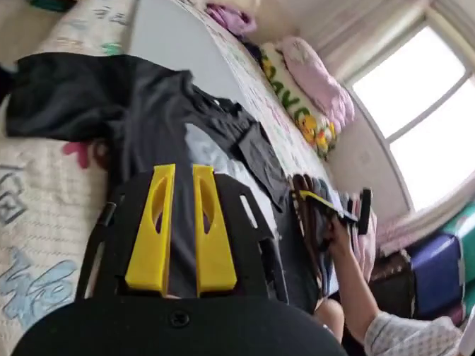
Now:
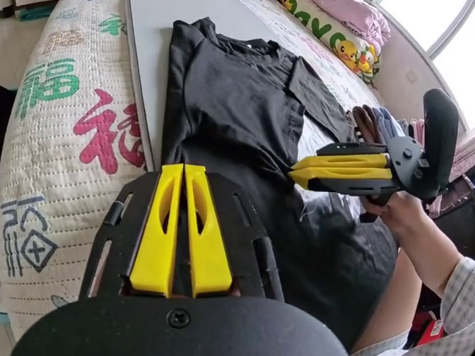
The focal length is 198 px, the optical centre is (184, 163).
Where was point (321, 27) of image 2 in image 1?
[291, 99]
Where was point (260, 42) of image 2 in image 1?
[227, 102]
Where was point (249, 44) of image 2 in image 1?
[217, 100]
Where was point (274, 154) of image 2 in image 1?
hidden
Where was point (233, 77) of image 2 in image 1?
[191, 124]
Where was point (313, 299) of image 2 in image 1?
hidden
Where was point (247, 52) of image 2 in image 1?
[213, 107]
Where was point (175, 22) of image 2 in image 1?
[163, 67]
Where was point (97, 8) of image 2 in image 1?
[104, 29]
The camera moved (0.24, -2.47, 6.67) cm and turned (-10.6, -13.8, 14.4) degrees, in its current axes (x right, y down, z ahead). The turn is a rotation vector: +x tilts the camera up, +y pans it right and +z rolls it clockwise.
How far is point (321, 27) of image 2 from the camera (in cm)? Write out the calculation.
In image 1: (291, 99)
Lens distortion: too large to triangulate
Estimated depth ≈ 97.5 cm
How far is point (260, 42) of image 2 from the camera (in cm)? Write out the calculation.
In image 1: (227, 102)
Lens distortion: too large to triangulate
Estimated depth ≈ 42.3 cm
